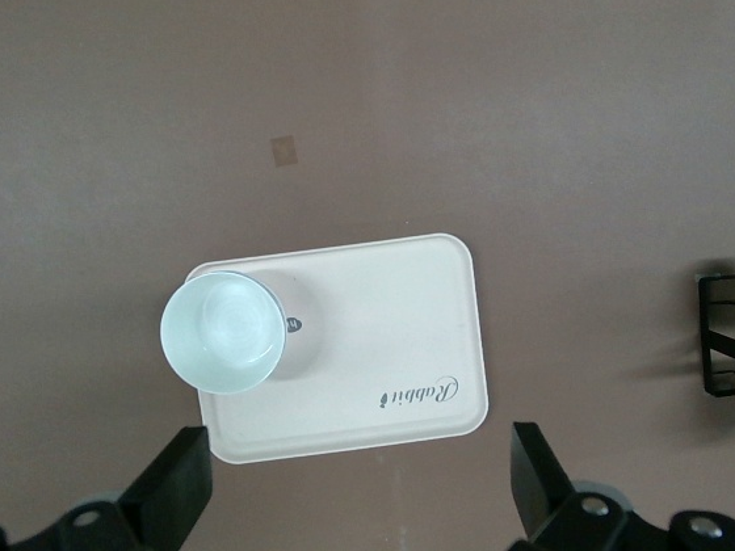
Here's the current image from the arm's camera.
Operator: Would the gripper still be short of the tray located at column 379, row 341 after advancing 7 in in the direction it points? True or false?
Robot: True.
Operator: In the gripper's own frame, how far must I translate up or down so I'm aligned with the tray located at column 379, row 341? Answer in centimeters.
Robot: Down by 7.9 cm.
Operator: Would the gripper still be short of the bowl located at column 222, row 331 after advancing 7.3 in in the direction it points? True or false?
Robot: True.
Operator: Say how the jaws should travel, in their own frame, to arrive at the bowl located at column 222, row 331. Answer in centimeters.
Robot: Left by 17.1 cm, down by 6.3 cm, forward by 36.2 cm.
